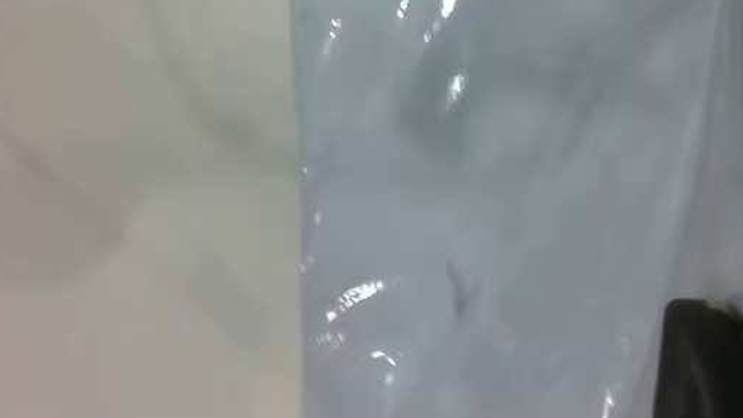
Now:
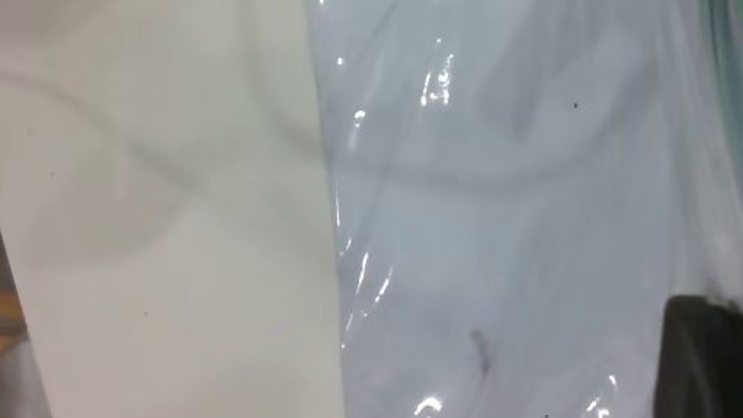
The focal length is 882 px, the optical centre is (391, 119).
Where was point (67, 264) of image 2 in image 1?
[15, 289]
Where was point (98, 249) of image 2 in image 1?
[47, 273]
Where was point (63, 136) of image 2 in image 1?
[3, 150]
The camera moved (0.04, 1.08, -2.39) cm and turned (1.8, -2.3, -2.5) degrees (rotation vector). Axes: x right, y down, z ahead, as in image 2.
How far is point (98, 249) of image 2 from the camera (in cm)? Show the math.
In image 1: (47, 273)
Lens distortion: small
Without the rotation = (47, 273) rotated by (-1.8, 2.3, 2.5) degrees = (78, 285)
Disparity in y = 285 − 249 = 36 px
Pixels from centre = 285 − 119 = 166 px
Depth = (focal length × move down − pixels from centre × move ahead) / disparity = (882 × 1.08 − 166 × (-2.39)) / 36 = (952.56 − (-396.74)) / 36 = 1349.3 / 36 = 37.5 cm
